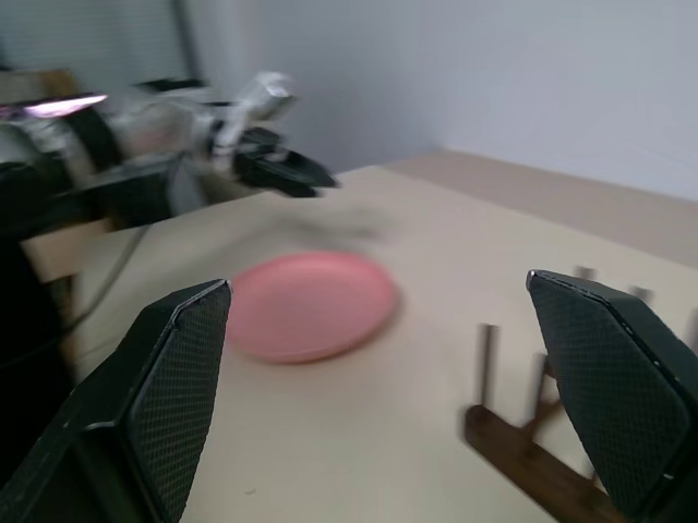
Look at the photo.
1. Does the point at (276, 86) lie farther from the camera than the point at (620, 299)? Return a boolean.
true
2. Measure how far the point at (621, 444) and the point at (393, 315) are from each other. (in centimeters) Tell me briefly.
35.9 centimetres or so.
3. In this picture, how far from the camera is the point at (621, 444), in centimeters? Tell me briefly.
Depth: 7.0 centimetres.
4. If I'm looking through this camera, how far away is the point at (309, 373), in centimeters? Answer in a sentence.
It's 36.4 centimetres away.
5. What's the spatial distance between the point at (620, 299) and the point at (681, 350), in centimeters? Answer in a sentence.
That's roughly 1.3 centimetres.
